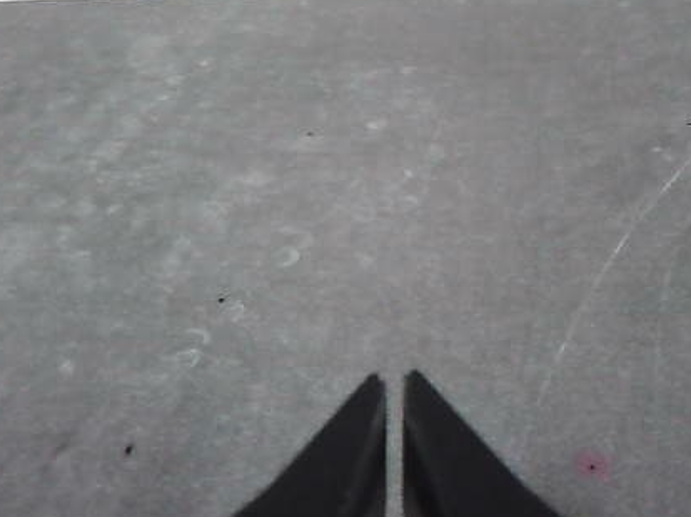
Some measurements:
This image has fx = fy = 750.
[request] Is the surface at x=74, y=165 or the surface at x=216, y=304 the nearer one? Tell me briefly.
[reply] The closer one is the surface at x=216, y=304.
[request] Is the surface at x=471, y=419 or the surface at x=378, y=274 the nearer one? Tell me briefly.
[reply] The closer one is the surface at x=471, y=419.
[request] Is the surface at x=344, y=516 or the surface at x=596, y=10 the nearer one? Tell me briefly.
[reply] The closer one is the surface at x=344, y=516.
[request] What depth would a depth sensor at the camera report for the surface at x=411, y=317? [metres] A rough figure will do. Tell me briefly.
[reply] I'd estimate 0.32 m.
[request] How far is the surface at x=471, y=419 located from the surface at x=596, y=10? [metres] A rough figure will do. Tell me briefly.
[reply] It comes to 0.45 m.
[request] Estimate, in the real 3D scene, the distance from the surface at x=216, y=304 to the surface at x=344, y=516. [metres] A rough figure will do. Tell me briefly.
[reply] ~0.26 m
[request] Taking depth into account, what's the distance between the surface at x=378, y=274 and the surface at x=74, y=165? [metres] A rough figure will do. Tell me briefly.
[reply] About 0.21 m, straight-line.
